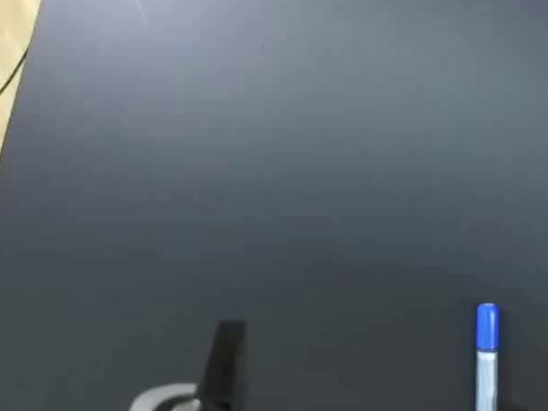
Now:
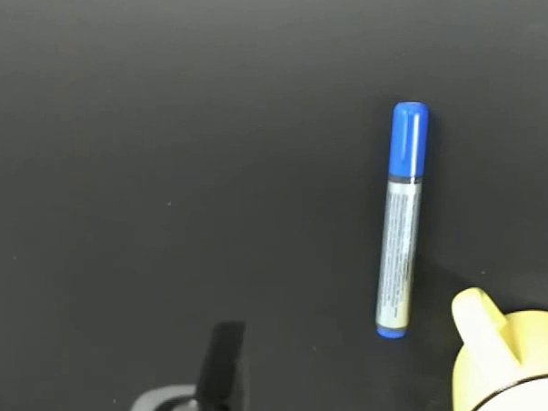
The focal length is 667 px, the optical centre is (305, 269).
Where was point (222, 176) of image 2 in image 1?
[369, 351]
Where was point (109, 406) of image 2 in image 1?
out of view
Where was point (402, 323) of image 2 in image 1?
out of view
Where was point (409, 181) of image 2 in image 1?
[490, 351]
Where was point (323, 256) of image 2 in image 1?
[437, 400]
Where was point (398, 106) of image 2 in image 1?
[480, 306]
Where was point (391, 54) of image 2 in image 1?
[473, 275]
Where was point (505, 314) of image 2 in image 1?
out of view
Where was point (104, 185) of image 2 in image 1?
[293, 359]
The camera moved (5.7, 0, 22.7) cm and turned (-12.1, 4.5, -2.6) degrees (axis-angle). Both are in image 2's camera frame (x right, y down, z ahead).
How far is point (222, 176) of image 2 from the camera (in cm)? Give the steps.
Match in image 1: (369, 351)
Lens distortion: small
Without the rotation = (369, 351) rotated by (12.1, -4.5, 2.6) degrees = (316, 211)
Parallax in x = 316 - 222 = 94 px
Pixels from centre = 316 - 305 = 11 px
Depth = (focal length · move right - pixels from centre · move ahead) / parallax = (667 · 5.7 - 11 · 22.7) / 94 = (3801.9 - 249.7) / 94 = 3552.2 / 94 = 37.8 cm
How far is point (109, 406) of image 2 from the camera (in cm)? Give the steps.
Match in image 1: out of view, so can't triangulate
Estimated depth ≈ 44.2 cm
